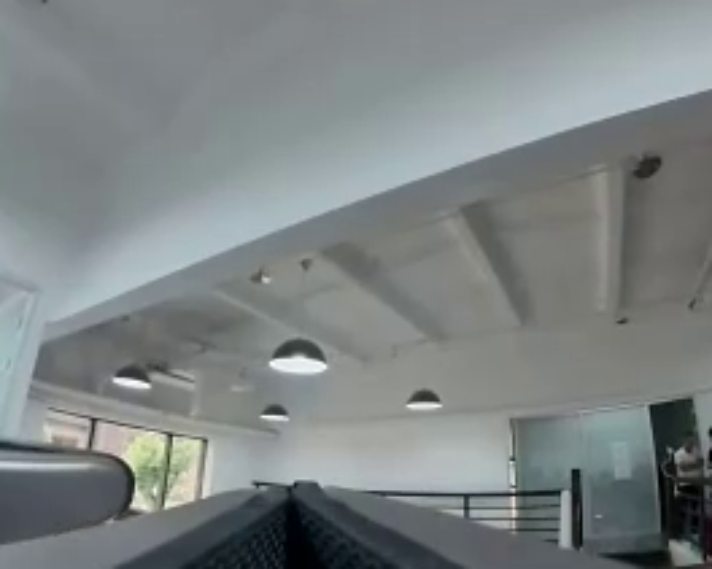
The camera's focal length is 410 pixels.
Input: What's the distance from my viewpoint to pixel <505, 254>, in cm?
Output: 495.1
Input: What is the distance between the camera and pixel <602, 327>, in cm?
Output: 622.4
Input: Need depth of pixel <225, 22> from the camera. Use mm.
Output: 2311
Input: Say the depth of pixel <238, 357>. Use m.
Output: 6.868
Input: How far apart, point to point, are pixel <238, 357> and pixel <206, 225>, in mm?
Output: 5339
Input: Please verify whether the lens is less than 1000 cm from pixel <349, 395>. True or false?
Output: True
